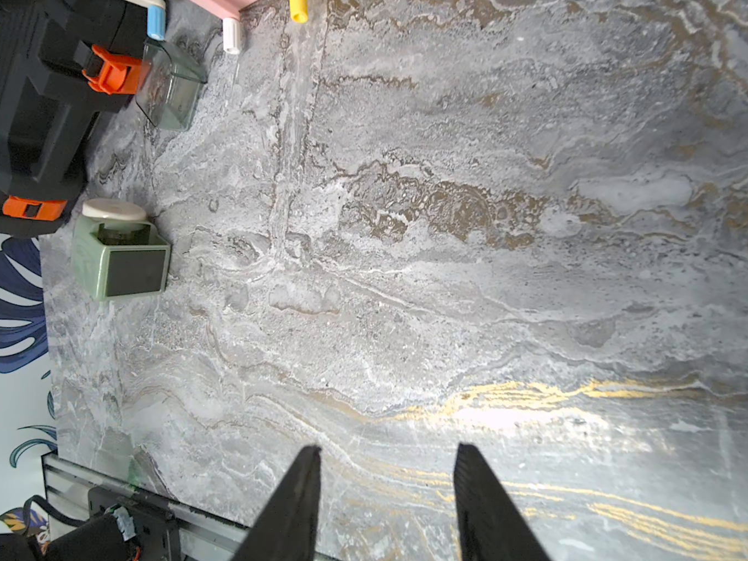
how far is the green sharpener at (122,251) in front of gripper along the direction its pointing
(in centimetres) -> 21.8
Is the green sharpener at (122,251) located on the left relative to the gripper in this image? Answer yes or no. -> Yes
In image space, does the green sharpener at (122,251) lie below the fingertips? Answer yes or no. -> No
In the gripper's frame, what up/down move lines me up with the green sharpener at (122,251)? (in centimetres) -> down: 4.8
